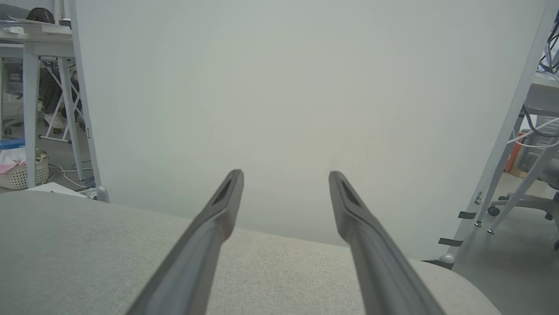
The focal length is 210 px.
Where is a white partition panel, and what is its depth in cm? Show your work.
Pixel: (283, 88)
Edge pixels: (93, 129), (499, 129)
Apparent size = 499 − 93 = 406 px
Real size ≈ 117.7 cm
Depth = focal length × real size / apparent size = 210 × 117.7 / 406 = 60.9 cm
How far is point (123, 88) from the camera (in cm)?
64.0
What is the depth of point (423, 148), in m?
0.54
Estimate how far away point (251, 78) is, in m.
0.56
